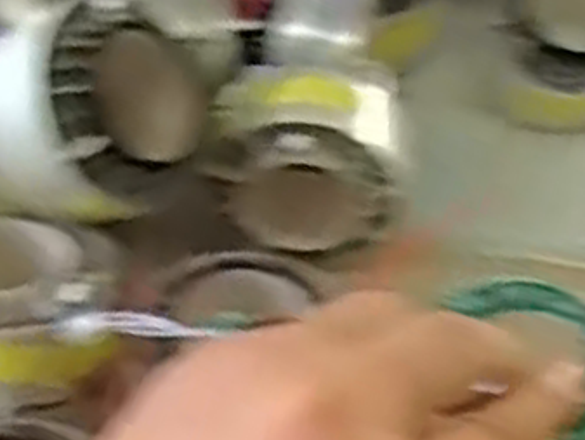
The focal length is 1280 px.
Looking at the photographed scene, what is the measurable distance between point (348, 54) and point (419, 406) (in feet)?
0.56

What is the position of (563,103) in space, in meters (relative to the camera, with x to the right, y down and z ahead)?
(0.103, -0.044, 0.482)

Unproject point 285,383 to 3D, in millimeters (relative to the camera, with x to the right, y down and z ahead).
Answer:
(-1, 35, 276)

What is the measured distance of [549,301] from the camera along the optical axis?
0.36 metres

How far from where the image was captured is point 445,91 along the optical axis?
48.3cm

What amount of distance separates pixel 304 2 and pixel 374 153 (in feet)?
0.20

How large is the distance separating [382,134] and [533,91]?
0.318 feet

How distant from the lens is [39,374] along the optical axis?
35.4 cm

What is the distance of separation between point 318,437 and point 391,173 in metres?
0.17

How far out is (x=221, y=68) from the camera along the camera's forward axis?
419 millimetres

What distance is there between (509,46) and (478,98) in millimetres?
22

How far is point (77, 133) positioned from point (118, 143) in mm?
12

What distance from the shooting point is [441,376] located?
0.29m

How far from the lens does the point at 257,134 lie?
401 mm

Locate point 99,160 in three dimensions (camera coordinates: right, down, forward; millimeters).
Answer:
(-55, -17, 371)

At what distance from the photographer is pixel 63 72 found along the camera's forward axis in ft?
1.21

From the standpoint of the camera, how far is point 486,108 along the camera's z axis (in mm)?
484

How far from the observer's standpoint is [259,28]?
438 mm
